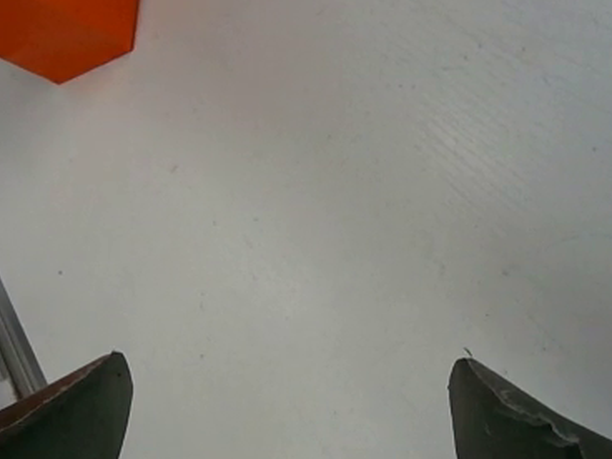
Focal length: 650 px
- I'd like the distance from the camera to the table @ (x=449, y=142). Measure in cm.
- 34.4 centimeters.
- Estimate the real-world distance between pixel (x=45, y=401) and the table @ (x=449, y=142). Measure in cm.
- 27.4 centimeters.
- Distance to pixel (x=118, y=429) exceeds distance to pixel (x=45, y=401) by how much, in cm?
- 2.9 centimeters.
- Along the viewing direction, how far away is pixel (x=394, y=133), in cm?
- 36.8 centimeters.
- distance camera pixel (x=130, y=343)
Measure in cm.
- 46.3 centimeters.
